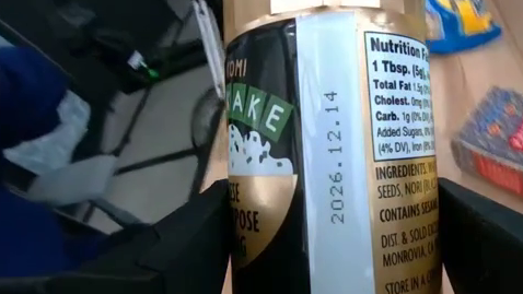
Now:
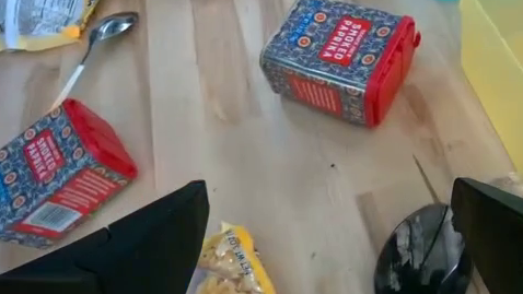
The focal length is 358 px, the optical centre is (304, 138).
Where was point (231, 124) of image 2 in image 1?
hidden
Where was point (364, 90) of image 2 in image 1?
out of view
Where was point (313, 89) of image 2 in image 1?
[500, 170]
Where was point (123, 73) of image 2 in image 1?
hidden
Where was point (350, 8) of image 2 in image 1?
out of view
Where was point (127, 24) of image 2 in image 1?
hidden
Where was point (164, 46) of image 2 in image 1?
hidden
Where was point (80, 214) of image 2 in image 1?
hidden
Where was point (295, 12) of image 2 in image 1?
[488, 104]
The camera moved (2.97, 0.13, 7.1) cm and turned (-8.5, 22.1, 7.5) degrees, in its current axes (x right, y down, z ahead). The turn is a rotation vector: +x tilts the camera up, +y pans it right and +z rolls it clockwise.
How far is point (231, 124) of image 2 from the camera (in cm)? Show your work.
In image 1: hidden, so can't triangulate
Depth by eye: about 26.5 cm
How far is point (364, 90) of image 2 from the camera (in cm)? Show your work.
In image 1: out of view, so can't triangulate
Depth by eye: about 20.1 cm
